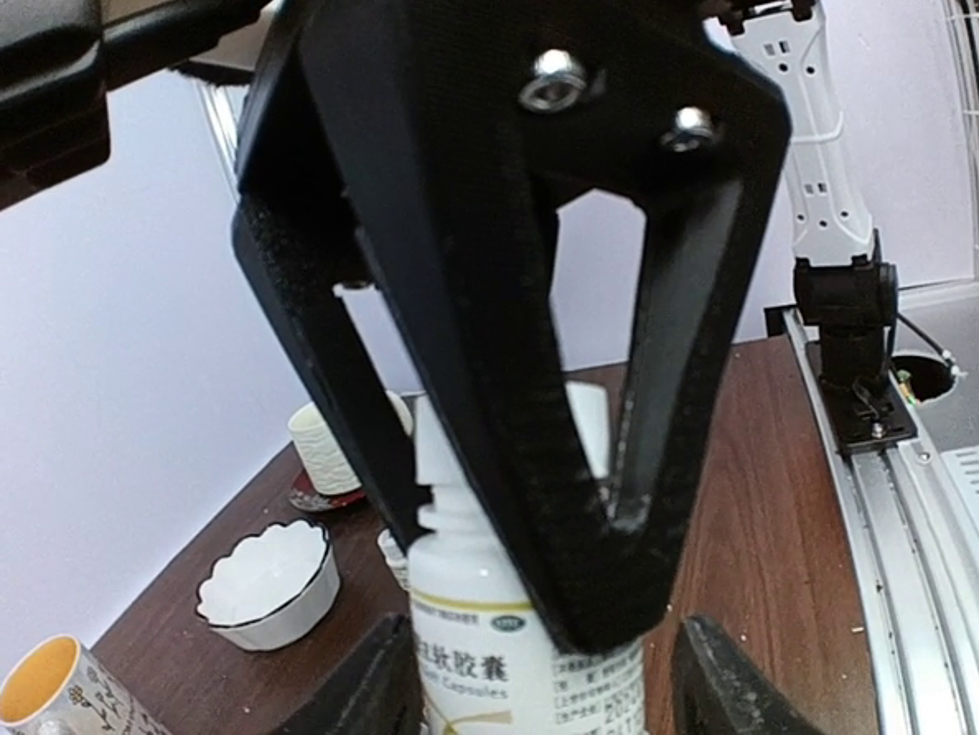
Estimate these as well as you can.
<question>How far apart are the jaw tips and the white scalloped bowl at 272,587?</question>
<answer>44.8 centimetres</answer>
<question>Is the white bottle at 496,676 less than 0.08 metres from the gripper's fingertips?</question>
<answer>Yes</answer>
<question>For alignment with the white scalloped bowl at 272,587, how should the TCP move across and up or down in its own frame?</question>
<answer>Left: 24.8 centimetres, down: 28.3 centimetres</answer>
